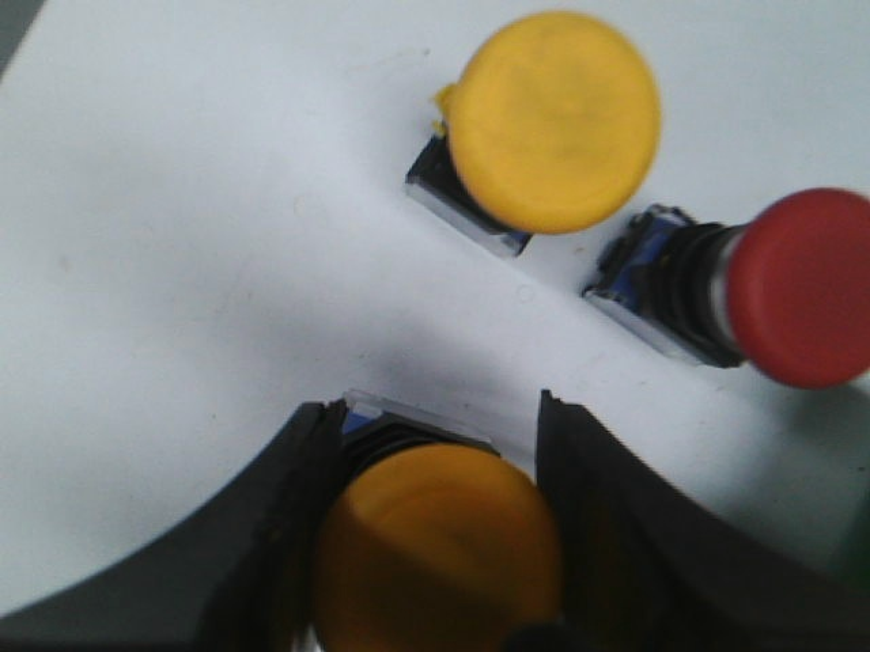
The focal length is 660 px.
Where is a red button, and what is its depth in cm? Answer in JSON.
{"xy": [798, 270], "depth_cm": 12.4}
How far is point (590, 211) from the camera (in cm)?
11.9
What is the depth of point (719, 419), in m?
0.204
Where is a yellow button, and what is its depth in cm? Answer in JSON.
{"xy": [553, 116], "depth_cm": 11.6}
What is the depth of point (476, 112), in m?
0.114
